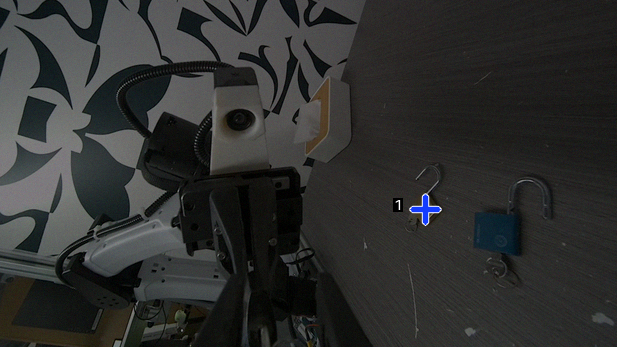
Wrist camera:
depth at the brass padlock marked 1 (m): 0.344
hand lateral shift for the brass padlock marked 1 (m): right: 0.193
